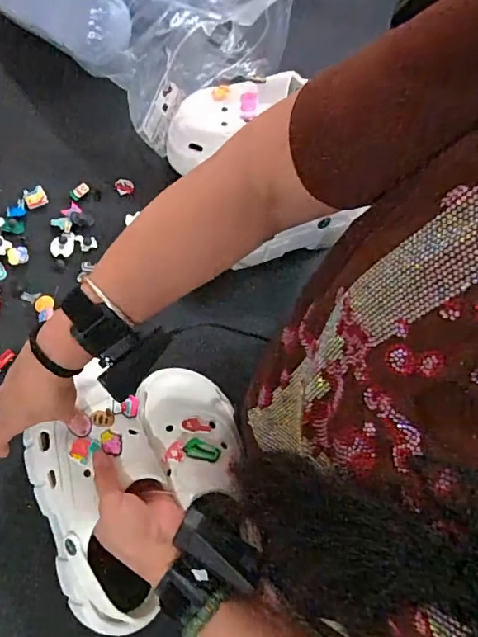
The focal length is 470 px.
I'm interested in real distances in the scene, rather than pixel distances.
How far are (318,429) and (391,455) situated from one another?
6.5 cm

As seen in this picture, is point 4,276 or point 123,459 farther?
point 4,276

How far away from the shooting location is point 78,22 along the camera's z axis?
57.3cm

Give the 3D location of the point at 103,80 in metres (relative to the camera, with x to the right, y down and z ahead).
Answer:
(-0.188, -0.315, 0.609)

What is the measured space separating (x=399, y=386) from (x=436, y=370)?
20 millimetres

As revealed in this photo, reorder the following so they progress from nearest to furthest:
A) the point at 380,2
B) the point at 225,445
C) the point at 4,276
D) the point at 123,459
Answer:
1. the point at 123,459
2. the point at 225,445
3. the point at 4,276
4. the point at 380,2

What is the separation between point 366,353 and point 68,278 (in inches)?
16.30

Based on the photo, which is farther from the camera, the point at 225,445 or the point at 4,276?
the point at 4,276

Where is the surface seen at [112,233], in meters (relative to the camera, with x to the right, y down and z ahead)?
(-0.175, -0.111, 0.603)

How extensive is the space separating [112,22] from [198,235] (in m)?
0.377

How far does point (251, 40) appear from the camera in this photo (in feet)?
2.337

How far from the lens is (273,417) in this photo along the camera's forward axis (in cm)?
37.9

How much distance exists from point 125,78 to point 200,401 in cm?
41.6

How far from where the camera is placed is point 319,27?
3.122ft

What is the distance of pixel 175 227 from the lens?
373mm

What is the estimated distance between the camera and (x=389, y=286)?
0.262m

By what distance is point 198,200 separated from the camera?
37.1 centimetres

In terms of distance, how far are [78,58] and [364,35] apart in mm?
620

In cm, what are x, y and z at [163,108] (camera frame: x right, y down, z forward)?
(-10.6, -26.4, 59.5)

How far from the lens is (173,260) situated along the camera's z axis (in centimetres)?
37.8

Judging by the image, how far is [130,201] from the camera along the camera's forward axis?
0.626m

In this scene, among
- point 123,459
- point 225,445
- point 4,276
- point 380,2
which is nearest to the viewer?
point 123,459
